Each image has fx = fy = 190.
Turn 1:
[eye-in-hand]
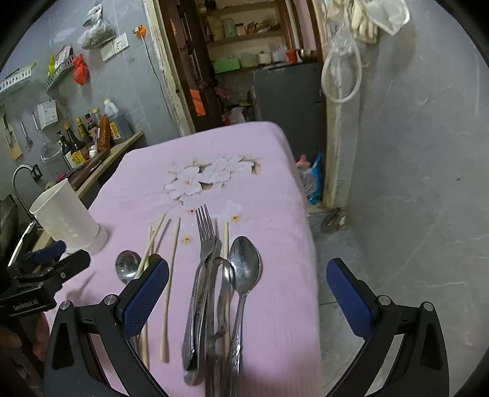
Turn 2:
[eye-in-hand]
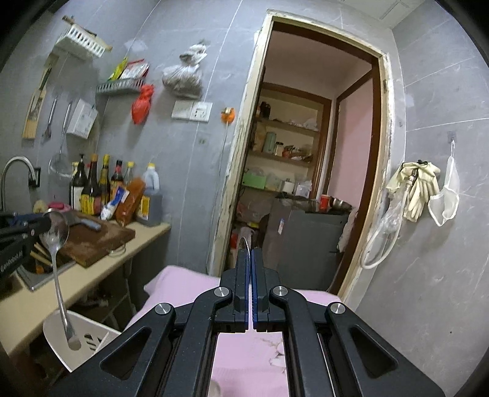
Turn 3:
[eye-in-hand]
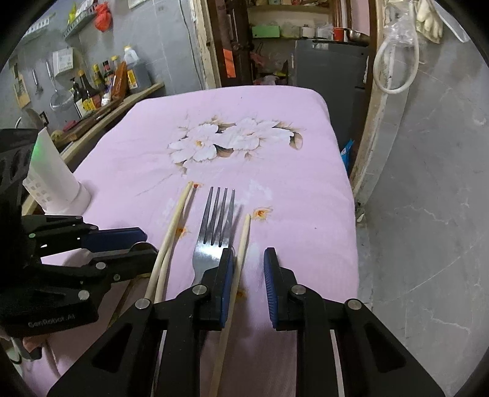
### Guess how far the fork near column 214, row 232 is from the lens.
0.141 m

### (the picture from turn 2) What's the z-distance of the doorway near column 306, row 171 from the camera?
2.093 m

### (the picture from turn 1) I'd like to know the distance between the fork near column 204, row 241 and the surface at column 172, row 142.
0.389 m

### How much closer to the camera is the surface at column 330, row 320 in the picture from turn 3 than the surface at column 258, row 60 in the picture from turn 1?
1.416 m

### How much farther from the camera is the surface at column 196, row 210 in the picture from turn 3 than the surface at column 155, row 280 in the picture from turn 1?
0.070 m

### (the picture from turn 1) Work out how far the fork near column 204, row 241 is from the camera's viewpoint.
0.218 m

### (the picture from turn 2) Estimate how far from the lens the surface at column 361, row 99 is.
1.188 m

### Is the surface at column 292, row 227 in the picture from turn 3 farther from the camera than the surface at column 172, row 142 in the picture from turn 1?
no

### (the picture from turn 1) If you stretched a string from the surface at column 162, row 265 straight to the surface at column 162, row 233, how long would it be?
0.157 m

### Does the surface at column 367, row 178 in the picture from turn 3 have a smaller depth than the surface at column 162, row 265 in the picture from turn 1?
no

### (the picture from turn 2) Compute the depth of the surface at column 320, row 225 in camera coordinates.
1.163 m

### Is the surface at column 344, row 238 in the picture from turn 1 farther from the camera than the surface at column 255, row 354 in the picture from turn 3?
yes

